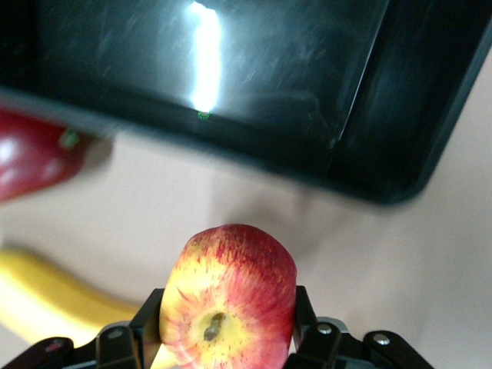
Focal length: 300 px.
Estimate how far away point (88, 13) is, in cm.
18.8
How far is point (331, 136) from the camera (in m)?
0.194
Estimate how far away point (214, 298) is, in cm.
12.0
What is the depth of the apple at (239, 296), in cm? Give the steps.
Real size ≈ 5.7 cm
Edges: (162, 296), (294, 296)
Apparent size = 294 − 162 = 132 px
Distance = focal length × real size ÷ apparent size = 300 × 5.7 ÷ 132 = 13.0 cm
